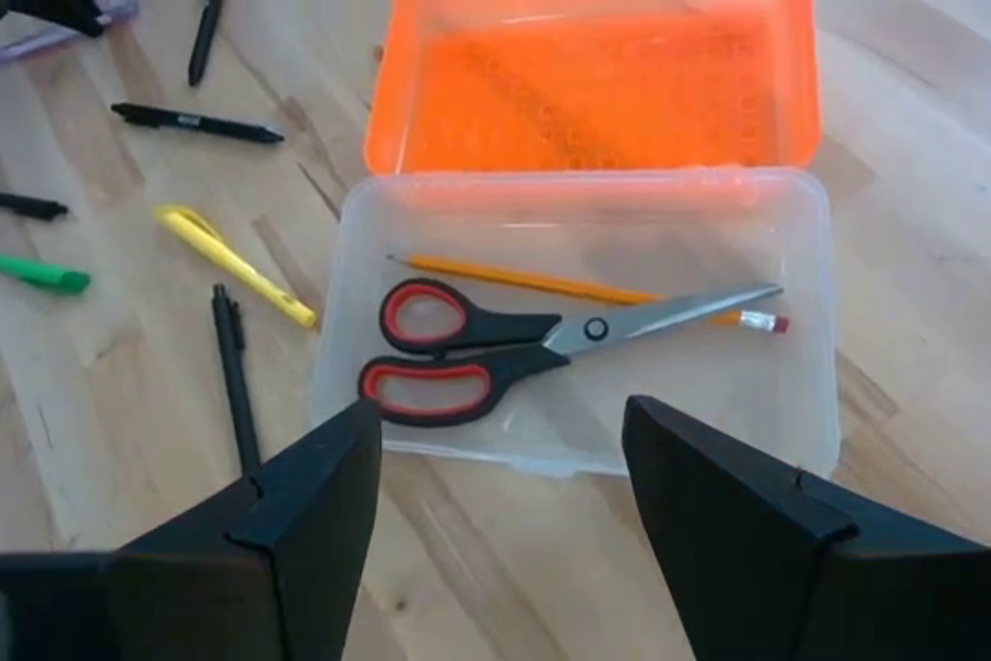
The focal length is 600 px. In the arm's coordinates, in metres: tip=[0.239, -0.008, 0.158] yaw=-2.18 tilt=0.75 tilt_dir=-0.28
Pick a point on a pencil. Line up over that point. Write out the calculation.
Pencil: at (612, 291)
Going straight down, the gripper lands at: (597, 499)
Error right in the picture ≈ 0.015 m
Error up in the picture ≈ 0.094 m
Picture right, in the arm's axes = (cos(yaw), sin(yaw)) = (cos(-2.18), sin(-2.18)) = (-0.572, -0.820)
Picture up, in the arm's axes = (-sin(yaw), cos(yaw)) = (0.820, -0.572)
Move = error right · picture right + error up · picture up = 0.015 · (-0.572, -0.820) + 0.094 · (0.820, -0.572) = (0.068, -0.066) m
Target = tip + move = (0.239, -0.008) + (0.068, -0.066) = (0.307, -0.074) m
Distance to move = √(0.068² + (-0.066)²) = 0.095 m
Lined up already (within 0.02 m)? 0.095 ≥ 0.02, so no
